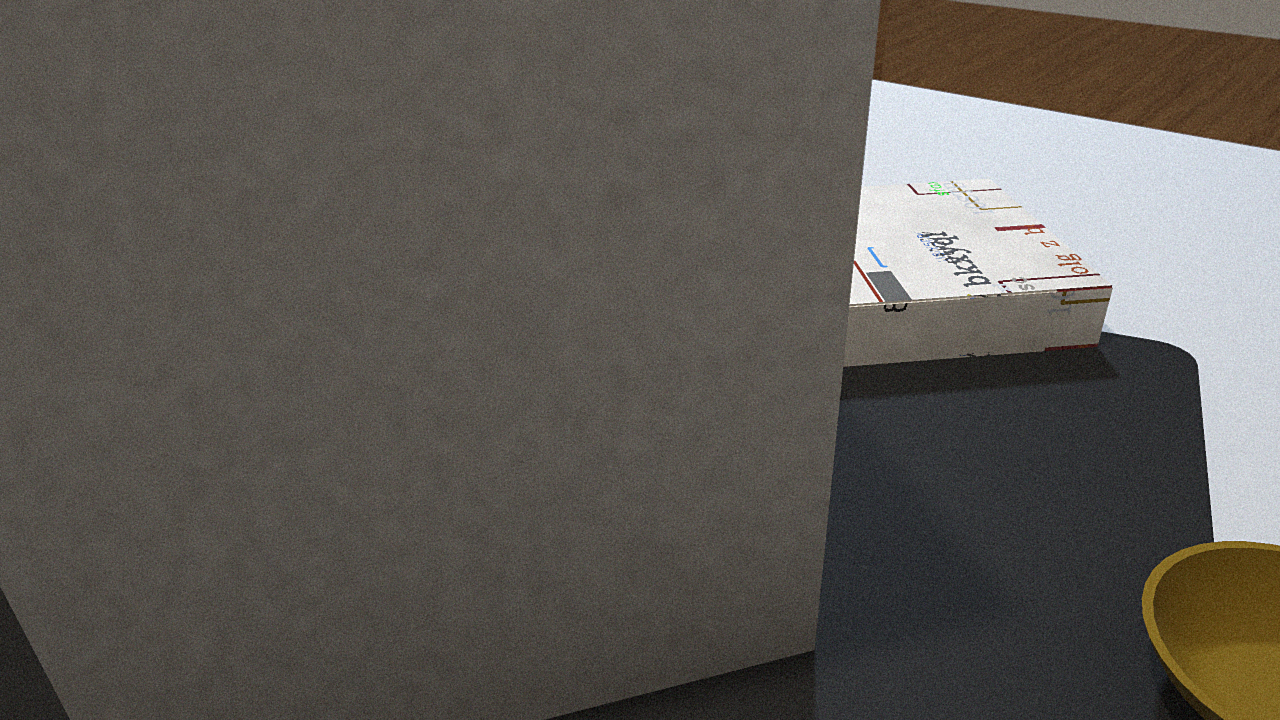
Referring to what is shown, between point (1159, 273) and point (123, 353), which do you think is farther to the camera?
point (1159, 273)

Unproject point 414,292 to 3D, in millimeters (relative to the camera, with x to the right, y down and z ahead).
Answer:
(-47, -14, 200)

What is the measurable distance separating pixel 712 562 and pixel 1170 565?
0.146m

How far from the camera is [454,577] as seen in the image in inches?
9.53

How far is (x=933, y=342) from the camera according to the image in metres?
0.437

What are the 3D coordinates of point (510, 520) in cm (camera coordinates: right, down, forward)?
(-3.2, 4.0, 23.8)

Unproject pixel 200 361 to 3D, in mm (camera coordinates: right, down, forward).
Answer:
(-90, 0, 194)

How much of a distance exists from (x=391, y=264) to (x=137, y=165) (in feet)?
0.160

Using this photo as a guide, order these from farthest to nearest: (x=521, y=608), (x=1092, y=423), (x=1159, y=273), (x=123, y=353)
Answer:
1. (x=1159, y=273)
2. (x=1092, y=423)
3. (x=521, y=608)
4. (x=123, y=353)

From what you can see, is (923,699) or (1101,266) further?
(1101,266)

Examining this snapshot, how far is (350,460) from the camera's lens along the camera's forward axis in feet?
0.708

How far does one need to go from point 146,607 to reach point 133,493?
0.033 m

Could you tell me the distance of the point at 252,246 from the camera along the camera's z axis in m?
0.185

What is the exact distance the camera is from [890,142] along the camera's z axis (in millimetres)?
703

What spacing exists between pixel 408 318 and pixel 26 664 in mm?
206

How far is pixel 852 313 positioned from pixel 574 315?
0.781 ft

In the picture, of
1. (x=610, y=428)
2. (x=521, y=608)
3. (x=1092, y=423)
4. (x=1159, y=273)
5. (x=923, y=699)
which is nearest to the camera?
(x=610, y=428)

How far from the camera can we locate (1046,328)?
439mm

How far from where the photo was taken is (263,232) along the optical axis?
0.184m

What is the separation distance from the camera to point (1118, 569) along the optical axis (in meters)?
0.325

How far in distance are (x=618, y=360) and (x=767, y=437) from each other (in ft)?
0.165

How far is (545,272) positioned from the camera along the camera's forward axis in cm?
20.6
